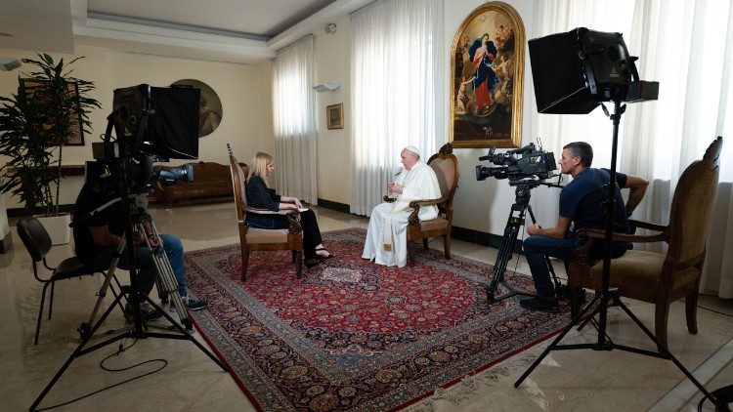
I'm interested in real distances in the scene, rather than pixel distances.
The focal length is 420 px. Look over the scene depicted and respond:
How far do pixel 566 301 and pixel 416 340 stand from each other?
1.26 metres

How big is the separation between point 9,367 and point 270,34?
7.34 metres

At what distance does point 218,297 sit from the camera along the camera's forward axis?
3238 mm

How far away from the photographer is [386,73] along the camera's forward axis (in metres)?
5.69

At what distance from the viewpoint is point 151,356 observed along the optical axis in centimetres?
233

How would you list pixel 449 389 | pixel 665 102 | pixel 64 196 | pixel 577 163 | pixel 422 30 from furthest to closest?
1. pixel 64 196
2. pixel 422 30
3. pixel 665 102
4. pixel 577 163
5. pixel 449 389

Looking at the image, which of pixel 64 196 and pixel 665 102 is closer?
pixel 665 102

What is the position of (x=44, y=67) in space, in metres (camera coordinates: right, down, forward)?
(-3.60, -1.55, 4.69)

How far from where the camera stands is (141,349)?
2412 mm

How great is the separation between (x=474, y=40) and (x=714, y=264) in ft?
9.74

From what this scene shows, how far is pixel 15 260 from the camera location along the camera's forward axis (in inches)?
169

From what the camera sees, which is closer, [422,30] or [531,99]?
[531,99]

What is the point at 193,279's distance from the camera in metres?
3.65

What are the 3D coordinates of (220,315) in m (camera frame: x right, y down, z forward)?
(-1.00, 0.76, 2.88)

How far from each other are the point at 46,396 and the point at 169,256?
1.07 meters

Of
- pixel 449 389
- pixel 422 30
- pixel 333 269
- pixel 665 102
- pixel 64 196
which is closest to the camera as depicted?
pixel 449 389

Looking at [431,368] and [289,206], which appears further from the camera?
[289,206]

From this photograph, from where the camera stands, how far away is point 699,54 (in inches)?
113

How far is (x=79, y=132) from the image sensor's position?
754 centimetres

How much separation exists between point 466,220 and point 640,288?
265 centimetres

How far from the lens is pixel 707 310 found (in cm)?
284

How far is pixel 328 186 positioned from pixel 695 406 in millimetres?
6133

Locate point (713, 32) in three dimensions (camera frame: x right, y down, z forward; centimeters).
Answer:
(236, -118, 285)
